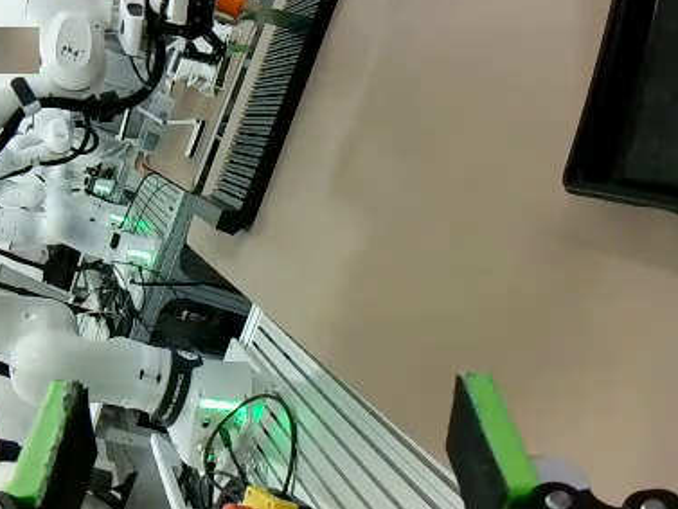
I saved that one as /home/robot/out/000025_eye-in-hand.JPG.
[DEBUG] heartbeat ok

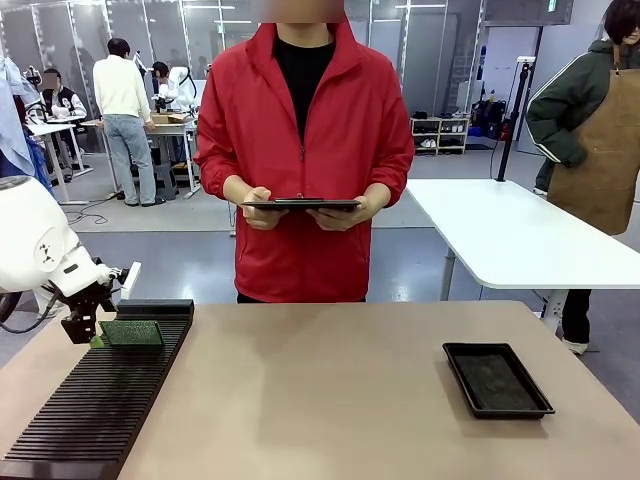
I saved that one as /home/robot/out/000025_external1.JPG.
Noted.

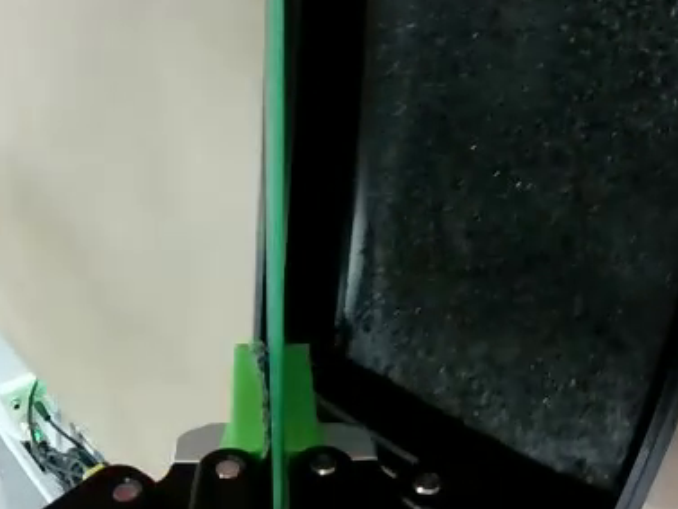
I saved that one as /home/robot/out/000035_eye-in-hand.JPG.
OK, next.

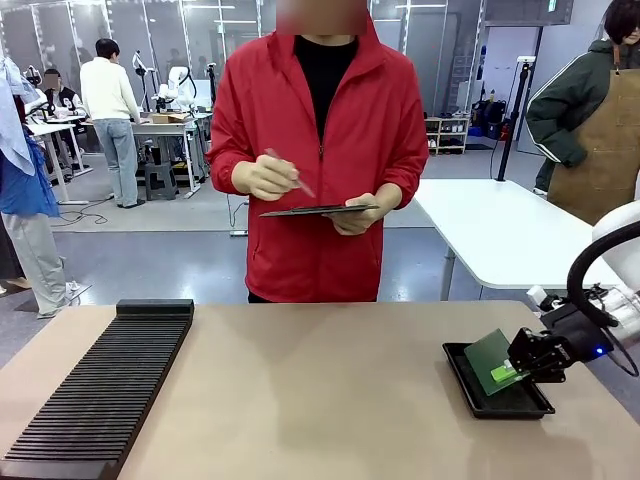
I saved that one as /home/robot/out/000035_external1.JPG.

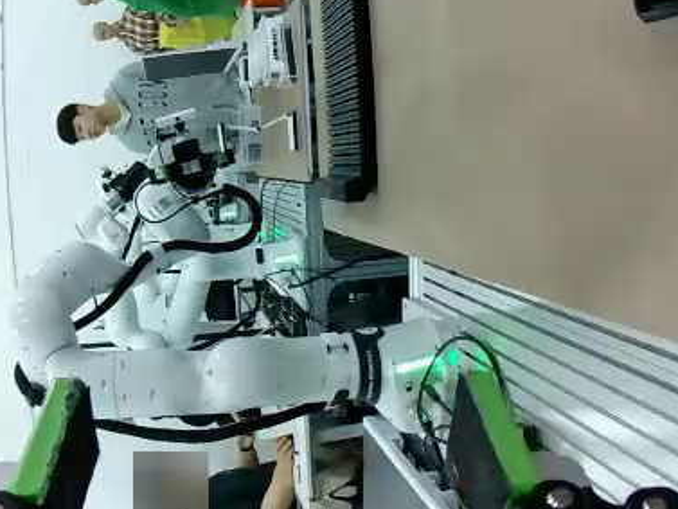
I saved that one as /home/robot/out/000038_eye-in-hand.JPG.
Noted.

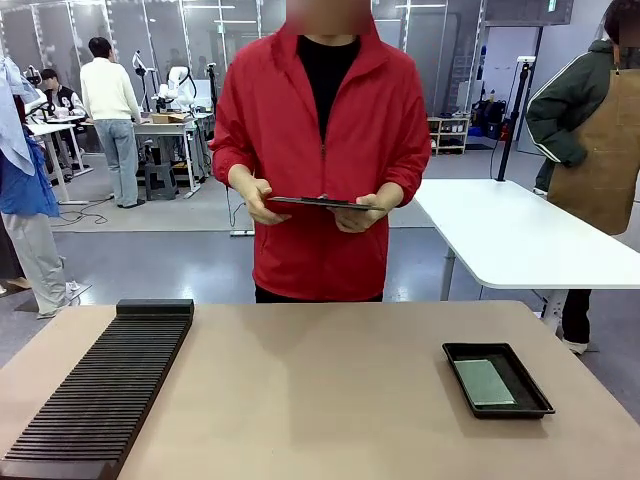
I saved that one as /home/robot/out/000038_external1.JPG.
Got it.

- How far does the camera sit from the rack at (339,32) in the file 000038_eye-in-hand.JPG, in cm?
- 94.2 cm
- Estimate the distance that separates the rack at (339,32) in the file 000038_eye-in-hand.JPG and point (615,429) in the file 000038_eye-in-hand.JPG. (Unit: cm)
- 67.1 cm
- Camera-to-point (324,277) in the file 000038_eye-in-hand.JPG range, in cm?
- 212.9 cm
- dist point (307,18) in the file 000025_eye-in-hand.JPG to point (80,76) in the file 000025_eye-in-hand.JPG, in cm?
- 36.1 cm
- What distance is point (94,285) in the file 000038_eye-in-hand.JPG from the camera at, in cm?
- 110.1 cm
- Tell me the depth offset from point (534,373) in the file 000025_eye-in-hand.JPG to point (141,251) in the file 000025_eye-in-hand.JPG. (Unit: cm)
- 176.3 cm
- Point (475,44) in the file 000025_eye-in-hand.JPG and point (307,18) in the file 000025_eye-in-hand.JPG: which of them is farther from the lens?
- point (307,18) in the file 000025_eye-in-hand.JPG
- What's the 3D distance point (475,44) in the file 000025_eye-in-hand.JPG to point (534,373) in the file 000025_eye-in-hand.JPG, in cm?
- 30.1 cm
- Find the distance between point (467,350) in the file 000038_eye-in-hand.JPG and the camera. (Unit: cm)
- 99.2 cm
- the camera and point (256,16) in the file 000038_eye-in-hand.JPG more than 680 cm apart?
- no
